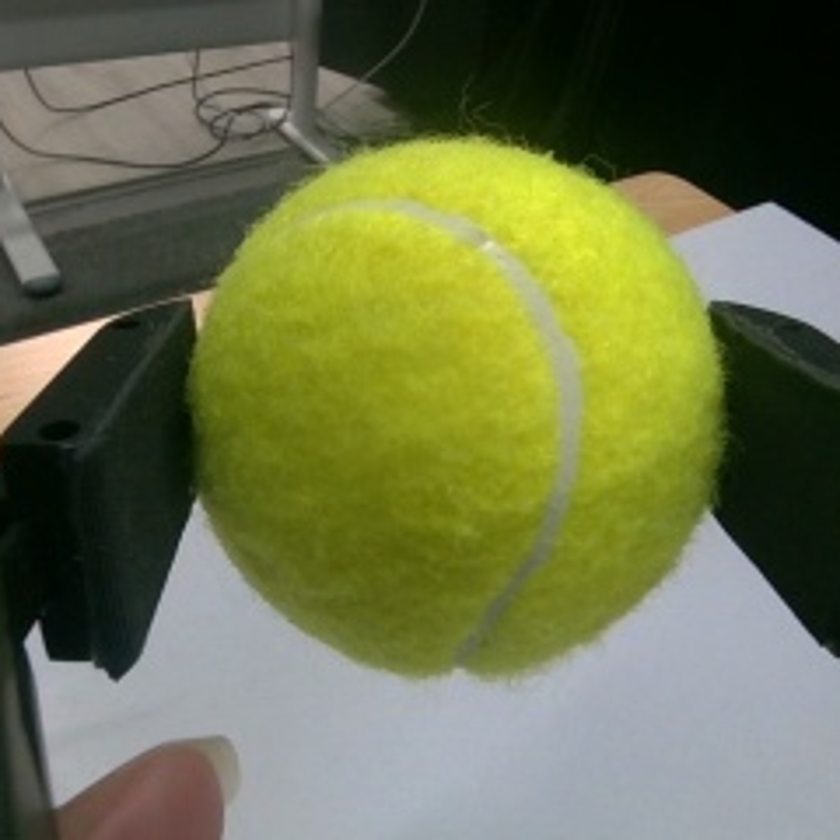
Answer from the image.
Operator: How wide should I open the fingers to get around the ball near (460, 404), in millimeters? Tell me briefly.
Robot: The ball near (460, 404) measures 68 millimeters across.
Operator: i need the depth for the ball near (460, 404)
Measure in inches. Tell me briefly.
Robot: Along the camera's viewing axis, the ball near (460, 404) is 3.2 inches out.
